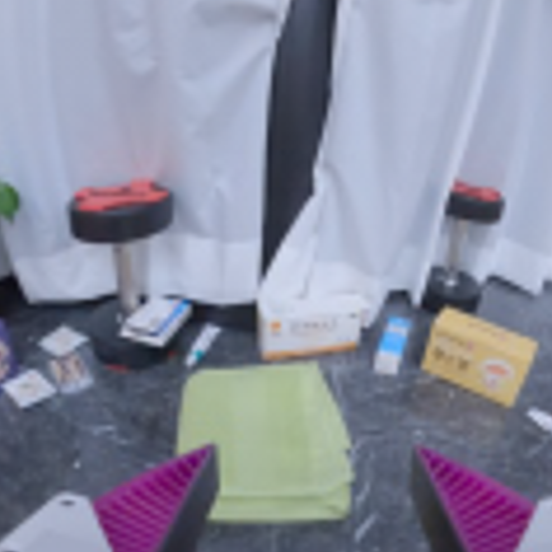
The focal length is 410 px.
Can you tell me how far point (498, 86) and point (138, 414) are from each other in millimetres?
887

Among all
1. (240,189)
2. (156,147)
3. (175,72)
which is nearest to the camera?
(175,72)

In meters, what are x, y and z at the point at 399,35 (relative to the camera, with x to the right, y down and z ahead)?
(0.169, -0.353, 0.500)

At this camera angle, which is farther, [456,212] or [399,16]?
[456,212]

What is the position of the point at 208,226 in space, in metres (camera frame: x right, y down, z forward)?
(-0.108, -0.078, 0.640)

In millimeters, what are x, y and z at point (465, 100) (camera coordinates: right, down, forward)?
(317, -309, 606)

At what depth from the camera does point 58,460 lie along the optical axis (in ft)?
1.426

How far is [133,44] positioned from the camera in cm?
45.4

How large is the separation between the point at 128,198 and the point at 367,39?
1.350 feet

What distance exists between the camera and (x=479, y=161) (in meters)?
0.763

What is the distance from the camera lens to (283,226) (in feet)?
2.137

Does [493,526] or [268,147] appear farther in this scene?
[268,147]

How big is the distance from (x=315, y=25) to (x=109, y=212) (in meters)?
0.396

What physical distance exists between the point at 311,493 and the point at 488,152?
736 millimetres

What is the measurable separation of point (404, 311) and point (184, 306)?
0.442 metres

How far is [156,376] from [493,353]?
0.518 metres

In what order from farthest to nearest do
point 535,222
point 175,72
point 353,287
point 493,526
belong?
point 535,222
point 353,287
point 175,72
point 493,526

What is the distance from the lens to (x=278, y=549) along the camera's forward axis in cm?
35.9

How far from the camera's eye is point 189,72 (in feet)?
1.556

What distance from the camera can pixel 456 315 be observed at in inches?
24.23

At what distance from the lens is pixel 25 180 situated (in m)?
0.555

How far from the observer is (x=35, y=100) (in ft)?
1.610

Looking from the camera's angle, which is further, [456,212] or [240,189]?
[456,212]
